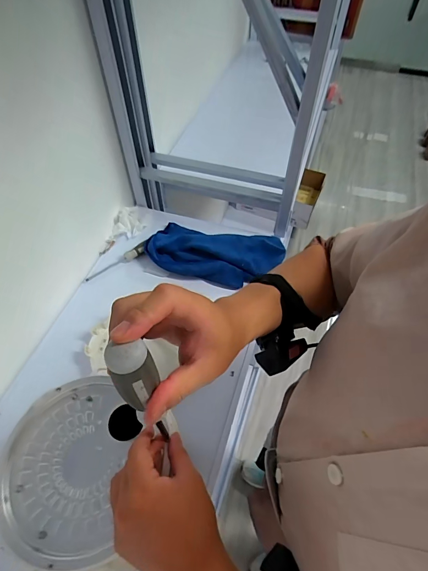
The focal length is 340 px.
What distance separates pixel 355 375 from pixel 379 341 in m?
0.04

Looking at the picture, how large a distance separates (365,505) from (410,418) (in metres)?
0.08

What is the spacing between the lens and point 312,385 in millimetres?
345

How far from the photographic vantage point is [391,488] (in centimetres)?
22.1

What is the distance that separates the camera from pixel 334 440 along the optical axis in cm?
28.9

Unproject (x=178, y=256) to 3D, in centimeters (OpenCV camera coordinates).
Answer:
(-8.2, -6.7, 77.8)

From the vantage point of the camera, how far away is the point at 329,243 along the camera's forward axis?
0.46 metres

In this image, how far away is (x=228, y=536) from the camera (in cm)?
125.3

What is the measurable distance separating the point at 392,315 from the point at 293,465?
19.0cm

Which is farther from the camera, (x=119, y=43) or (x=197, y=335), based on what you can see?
(x=119, y=43)

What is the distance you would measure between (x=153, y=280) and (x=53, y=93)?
443 millimetres

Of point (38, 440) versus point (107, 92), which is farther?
point (107, 92)

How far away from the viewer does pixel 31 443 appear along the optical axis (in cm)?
38.4

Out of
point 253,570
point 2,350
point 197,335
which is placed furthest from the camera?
point 253,570

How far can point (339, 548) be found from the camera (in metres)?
0.26

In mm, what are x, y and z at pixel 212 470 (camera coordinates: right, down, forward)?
(-6, 760, 1383)

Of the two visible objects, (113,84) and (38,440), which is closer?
(38,440)

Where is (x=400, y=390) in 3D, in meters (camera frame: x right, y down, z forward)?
(0.131, 0.074, 0.236)

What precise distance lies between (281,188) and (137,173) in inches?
14.68

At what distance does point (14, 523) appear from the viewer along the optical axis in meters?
0.34

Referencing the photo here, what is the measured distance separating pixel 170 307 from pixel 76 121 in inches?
27.86

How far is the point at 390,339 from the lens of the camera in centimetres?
26.2

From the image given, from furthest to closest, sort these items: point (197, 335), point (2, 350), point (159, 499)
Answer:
1. point (2, 350)
2. point (159, 499)
3. point (197, 335)
